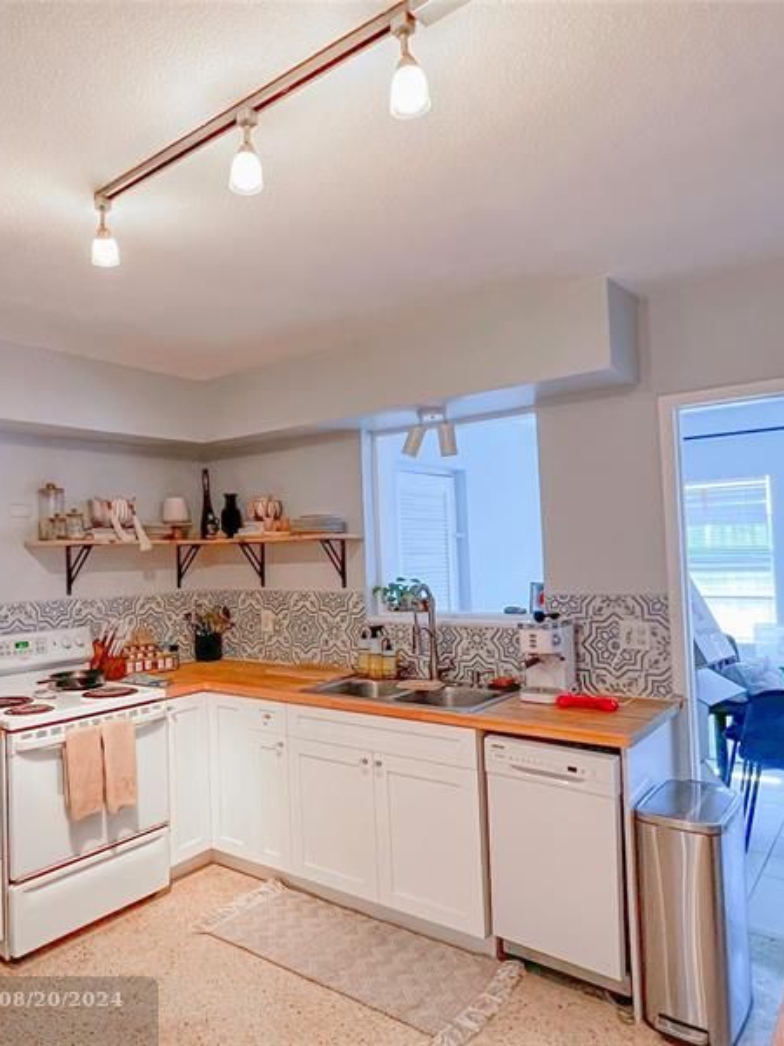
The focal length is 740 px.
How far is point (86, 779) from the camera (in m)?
2.848
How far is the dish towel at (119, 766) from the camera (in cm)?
296.3
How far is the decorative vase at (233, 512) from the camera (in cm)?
414.5
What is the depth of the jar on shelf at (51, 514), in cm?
362.9
